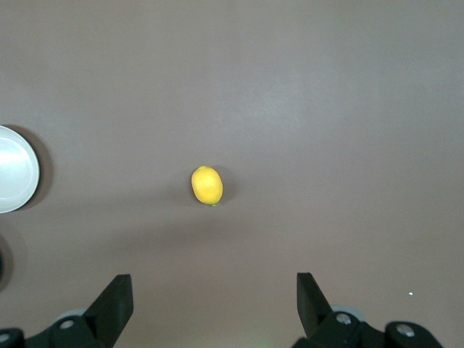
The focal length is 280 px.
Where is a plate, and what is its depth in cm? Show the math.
Pixel: (18, 159)
Edge pixels: (19, 135), (19, 207)
Apparent size = 207 - 135 = 72 px
Actual size ≈ 16.1 cm
Distance = focal length × actual size / apparent size = 280 × 16.1 / 72 = 62.6 cm
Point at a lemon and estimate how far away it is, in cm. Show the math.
Pixel: (206, 184)
Edge pixels: (206, 166), (206, 204)
Apparent size = 204 - 166 = 38 px
Actual size ≈ 7.8 cm
Distance = focal length × actual size / apparent size = 280 × 7.8 / 38 = 57.5 cm
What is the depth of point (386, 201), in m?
0.645
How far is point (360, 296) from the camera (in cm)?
66.9
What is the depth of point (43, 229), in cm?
65.2
